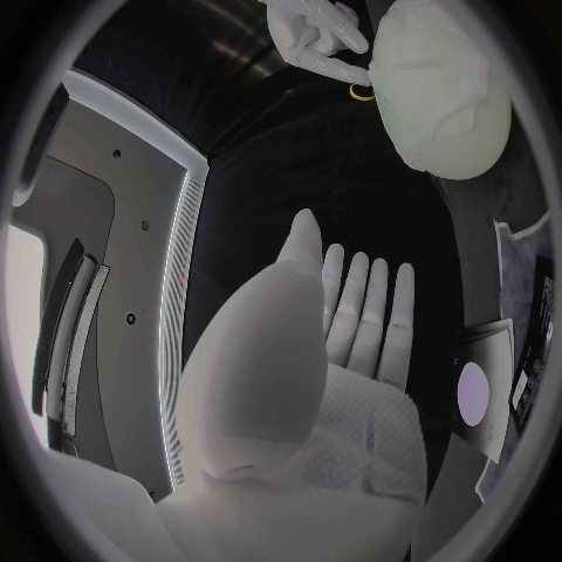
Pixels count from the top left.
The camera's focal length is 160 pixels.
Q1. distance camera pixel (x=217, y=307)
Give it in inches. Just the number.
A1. 40.2

